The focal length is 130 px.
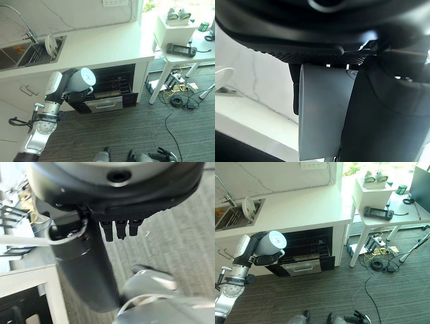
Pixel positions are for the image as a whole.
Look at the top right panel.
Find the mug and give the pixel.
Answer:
(323, 108)

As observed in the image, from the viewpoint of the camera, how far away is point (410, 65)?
5.9cm

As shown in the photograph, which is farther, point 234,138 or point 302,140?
point 234,138

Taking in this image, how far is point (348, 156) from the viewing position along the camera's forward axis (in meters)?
0.081

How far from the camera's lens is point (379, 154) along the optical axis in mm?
66

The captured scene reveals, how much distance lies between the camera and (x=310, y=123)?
0.312ft

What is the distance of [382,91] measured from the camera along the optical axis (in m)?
0.060

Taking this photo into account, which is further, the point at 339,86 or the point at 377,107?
the point at 339,86

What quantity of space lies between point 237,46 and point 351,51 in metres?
0.956

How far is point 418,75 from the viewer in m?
0.059

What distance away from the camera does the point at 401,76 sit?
0.060 m

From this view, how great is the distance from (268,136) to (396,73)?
0.393 meters

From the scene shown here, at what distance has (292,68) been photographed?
12.3 centimetres

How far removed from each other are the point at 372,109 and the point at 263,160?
16.71 inches

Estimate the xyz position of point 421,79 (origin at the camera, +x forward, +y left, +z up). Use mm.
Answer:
(58, -46, 1)

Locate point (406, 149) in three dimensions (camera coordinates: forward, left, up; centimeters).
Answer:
(6.2, -4.2, -3.4)

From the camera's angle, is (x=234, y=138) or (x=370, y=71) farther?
(x=234, y=138)

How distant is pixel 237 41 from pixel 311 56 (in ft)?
0.131
